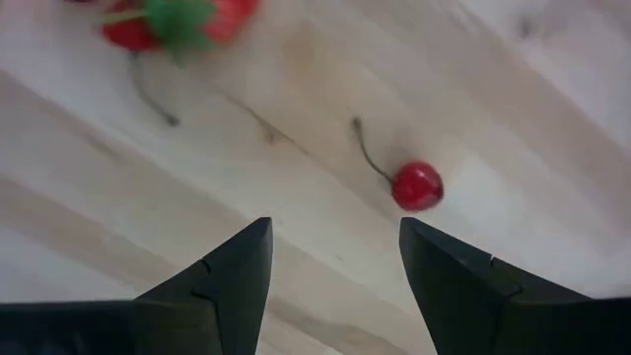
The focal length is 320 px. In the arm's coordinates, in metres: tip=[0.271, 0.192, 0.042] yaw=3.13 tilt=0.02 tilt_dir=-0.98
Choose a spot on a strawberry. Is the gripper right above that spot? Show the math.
Strawberry: pixel (177, 20)
Where the gripper would land: (336, 180)
Offset right in the picture ≈ -0.057 m
Offset up in the picture ≈ 0.067 m
Picture right, in the arm's axes = (cos(yaw), sin(yaw)) = (cos(3.13), sin(3.13)) = (-1.000, 0.012)
Picture up, in the arm's axes = (-sin(yaw), cos(yaw)) = (-0.012, -1.000)
Move = offset right × picture right + offset up × picture up = -0.057 × (-1.000, 0.012) + 0.067 × (-0.012, -1.000) = (0.056, -0.068) m
New position = tip + move = (0.271, 0.192) + (0.056, -0.068) = (0.327, 0.124) m
Length of the move = √(0.056² + (-0.068)²) = 0.088 m
Lined up (within 0.02 m)? 0.088 ≥ 0.02, so no
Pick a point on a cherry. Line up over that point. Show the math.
Cherry: pixel (417, 185)
Where the gripper would land: (336, 180)
Offset right in the picture ≈ 0.035 m
Offset up in the picture ≈ 0.002 m
Picture right, in the arm's axes = (cos(yaw), sin(yaw)) = (cos(3.13), sin(3.13)) = (-1.000, 0.012)
Picture up, in the arm's axes = (-sin(yaw), cos(yaw)) = (-0.012, -1.000)
Move = offset right × picture right + offset up × picture up = 0.035 × (-1.000, 0.012) + 0.002 × (-0.012, -1.000) = (-0.035, -0.002) m
New position = tip + move = (0.271, 0.192) + (-0.035, -0.002) = (0.236, 0.190) m
Length of the move = √((-0.035)² + (-0.002)²) = 0.035 m
Lined up before the move (within 0.02 m)? 0.035 ≥ 0.02, so no
